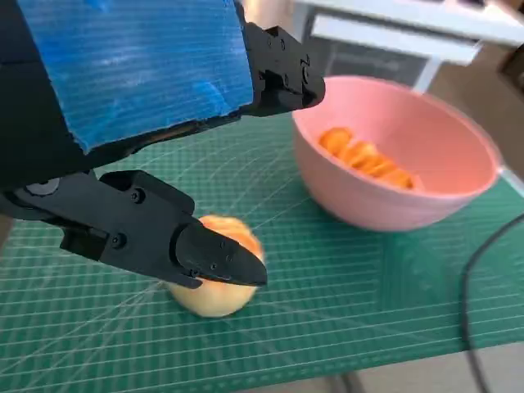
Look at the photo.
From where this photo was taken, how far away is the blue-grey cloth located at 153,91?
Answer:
I don't see any blue-grey cloth in this image.
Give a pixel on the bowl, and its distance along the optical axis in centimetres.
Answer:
408,201, 22.5 centimetres
